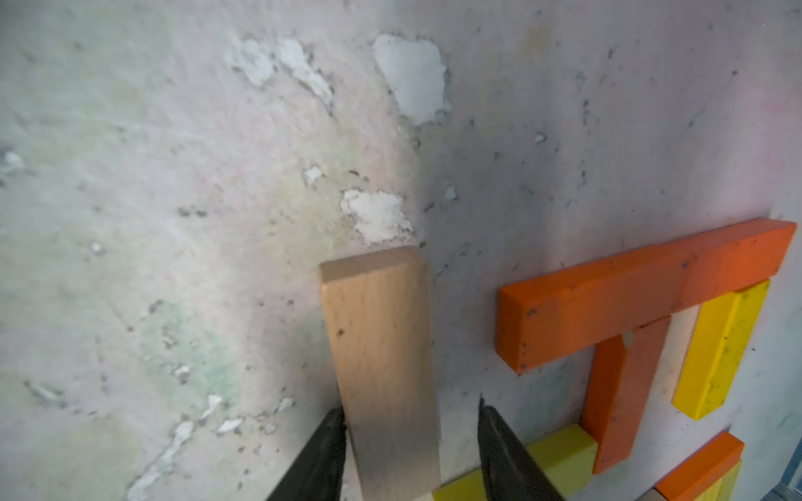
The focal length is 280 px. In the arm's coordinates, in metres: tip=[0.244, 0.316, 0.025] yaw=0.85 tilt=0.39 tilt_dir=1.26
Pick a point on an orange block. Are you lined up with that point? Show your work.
Orange block: pixel (628, 355)
Going straight down, the gripper lands at: (406, 420)
Error right in the picture ≈ 0.110 m
Error up in the picture ≈ -0.001 m
Picture right, in the arm's axes = (cos(yaw), sin(yaw)) = (cos(0.85), sin(0.85)) = (0.660, 0.751)
Picture up, in the arm's axes = (-sin(yaw), cos(yaw)) = (-0.751, 0.660)
Move = error right × picture right + error up × picture up = 0.110 × (0.660, 0.751) + (-0.001) × (-0.751, 0.660) = (0.073, 0.082) m
New position = tip + move = (0.244, 0.316) + (0.073, 0.082) = (0.317, 0.398) m
Distance to move = √(0.073² + 0.082²) = 0.110 m
Lined up (within 0.02 m)? 0.110 ≥ 0.02, so no
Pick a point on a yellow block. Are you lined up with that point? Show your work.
Yellow block: pixel (728, 314)
Going straight down, the gripper lands at: (406, 420)
Error right in the picture ≈ 0.193 m
Error up in the picture ≈ 0.003 m
Picture right, in the arm's axes = (cos(yaw), sin(yaw)) = (cos(0.85), sin(0.85)) = (0.660, 0.751)
Picture up, in the arm's axes = (-sin(yaw), cos(yaw)) = (-0.751, 0.660)
Move = error right × picture right + error up × picture up = 0.193 × (0.660, 0.751) + 0.003 × (-0.751, 0.660) = (0.125, 0.147) m
New position = tip + move = (0.244, 0.316) + (0.125, 0.147) = (0.369, 0.463) m
Distance to move = √(0.125² + 0.147²) = 0.193 m
Lined up (within 0.02 m)? 0.193 ≥ 0.02, so no
